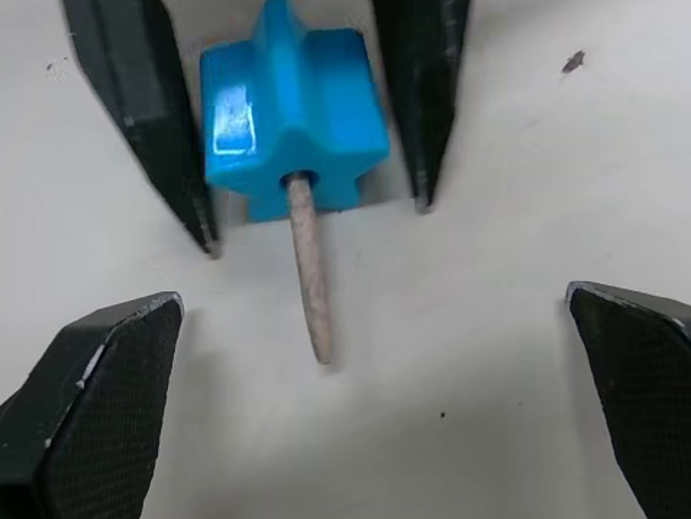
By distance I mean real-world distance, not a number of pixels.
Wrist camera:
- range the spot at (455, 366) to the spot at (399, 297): 16 mm
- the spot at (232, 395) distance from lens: 103 mm
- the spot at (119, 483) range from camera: 71 mm
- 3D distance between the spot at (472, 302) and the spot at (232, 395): 48 mm
